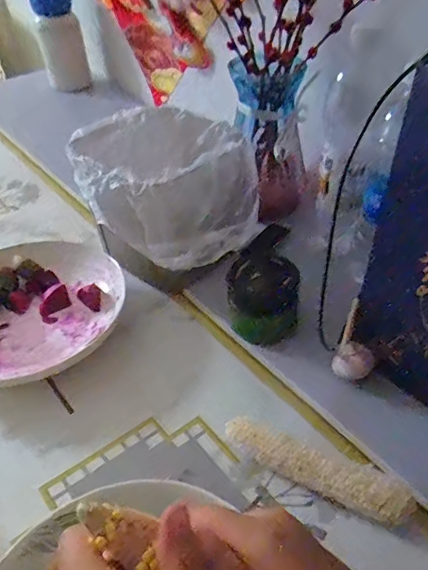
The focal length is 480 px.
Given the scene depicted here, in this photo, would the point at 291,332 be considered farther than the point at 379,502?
Yes

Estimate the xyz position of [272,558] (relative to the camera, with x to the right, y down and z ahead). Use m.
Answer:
(0.027, 0.129, 0.210)

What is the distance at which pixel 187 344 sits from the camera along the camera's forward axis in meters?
0.50

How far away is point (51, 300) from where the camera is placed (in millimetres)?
533

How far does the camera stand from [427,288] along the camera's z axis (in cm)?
34.5

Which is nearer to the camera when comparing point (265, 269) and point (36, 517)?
point (36, 517)

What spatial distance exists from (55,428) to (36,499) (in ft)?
0.22

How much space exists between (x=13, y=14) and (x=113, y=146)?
1046 millimetres

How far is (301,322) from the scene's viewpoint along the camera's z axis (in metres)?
0.47

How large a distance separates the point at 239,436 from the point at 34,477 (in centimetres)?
17.3

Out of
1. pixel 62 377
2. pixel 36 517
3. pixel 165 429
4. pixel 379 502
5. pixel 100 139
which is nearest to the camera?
pixel 379 502

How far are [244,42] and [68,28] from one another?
0.56 m

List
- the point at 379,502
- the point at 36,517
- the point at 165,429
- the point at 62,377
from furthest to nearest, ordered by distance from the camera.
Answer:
the point at 62,377, the point at 165,429, the point at 36,517, the point at 379,502

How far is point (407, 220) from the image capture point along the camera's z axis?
361mm

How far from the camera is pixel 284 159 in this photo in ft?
2.03

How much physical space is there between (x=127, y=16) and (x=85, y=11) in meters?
0.31

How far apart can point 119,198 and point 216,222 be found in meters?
0.10

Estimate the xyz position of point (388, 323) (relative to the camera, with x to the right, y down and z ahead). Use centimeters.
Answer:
(14.9, 3.3, 39.5)

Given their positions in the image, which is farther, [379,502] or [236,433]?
[236,433]

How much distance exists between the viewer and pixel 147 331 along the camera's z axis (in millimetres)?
511

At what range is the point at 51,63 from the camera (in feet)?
3.38

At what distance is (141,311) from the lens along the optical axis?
0.53m

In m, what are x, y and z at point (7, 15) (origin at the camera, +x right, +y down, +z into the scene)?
(-0.542, -0.708, 1.408)
